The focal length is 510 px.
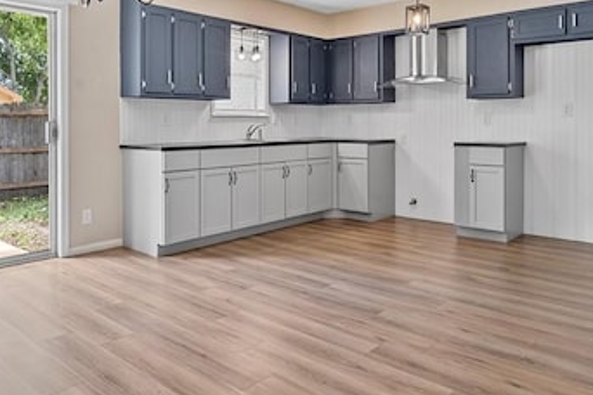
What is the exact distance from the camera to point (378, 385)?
8.04ft

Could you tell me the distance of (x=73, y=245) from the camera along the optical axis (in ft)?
14.6

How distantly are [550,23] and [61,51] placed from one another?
15.1 feet

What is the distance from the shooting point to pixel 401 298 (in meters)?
3.61

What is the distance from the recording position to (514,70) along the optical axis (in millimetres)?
5405

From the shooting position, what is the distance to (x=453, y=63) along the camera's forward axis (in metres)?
6.09

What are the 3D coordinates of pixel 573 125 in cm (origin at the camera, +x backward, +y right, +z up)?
(-539, 272, 75)

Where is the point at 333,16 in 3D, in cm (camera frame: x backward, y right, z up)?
(-681, 50, 247)

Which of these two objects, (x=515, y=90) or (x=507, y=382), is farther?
(x=515, y=90)

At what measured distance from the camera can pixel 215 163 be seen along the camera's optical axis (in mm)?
4868

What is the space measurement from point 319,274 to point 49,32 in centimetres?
308

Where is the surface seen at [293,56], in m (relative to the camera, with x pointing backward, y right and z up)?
(-6.30, -0.04, 1.78)

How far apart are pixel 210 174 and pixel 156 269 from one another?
1.09 metres

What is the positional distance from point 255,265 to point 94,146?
1812 mm

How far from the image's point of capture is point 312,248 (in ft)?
16.2

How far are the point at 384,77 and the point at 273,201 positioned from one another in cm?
220

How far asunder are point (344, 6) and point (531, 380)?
16.5 feet

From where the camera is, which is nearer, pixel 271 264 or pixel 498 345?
pixel 498 345

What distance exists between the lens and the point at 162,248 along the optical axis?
4531 millimetres

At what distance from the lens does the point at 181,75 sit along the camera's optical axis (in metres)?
4.89

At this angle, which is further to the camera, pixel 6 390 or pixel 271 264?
pixel 271 264

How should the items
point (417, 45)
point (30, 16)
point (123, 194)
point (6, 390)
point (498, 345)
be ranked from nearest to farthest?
point (6, 390) < point (498, 345) < point (30, 16) < point (123, 194) < point (417, 45)

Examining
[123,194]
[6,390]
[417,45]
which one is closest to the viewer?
[6,390]
